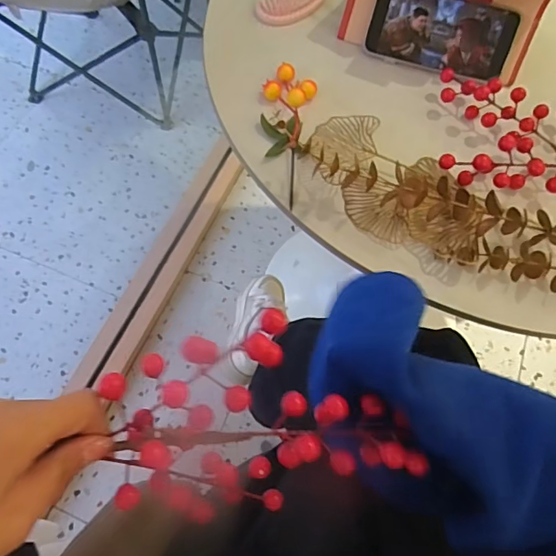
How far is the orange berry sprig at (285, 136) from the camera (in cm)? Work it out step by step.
Opposite edges: (315, 82), (288, 208)
True size ≈ 12.5 cm
Size in pixels = √((315 - 288)² + (208 - 82)²) = 129 px
Focal length ≈ 480 px
Depth = focal length × true size / size in pixels = 480 × 12.5 / 129 = 46.5 cm
